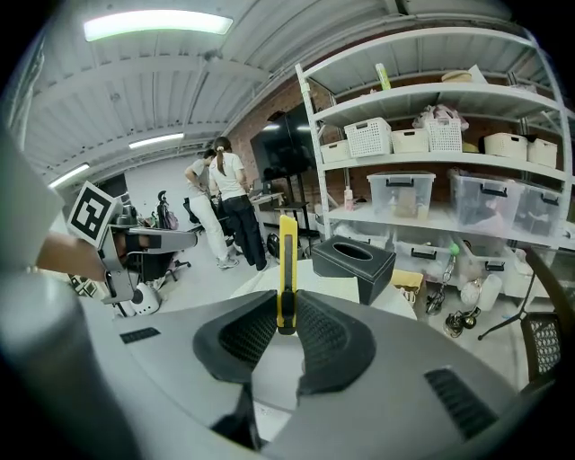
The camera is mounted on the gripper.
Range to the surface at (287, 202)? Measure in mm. 1882 mm or so.
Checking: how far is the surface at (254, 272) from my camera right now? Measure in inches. Close to 64.0 in.
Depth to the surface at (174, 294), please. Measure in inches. Somewhere near 53.3 in.
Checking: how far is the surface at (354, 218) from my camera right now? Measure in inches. It's 40.3 in away.
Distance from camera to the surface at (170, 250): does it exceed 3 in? yes
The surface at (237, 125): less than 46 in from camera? no
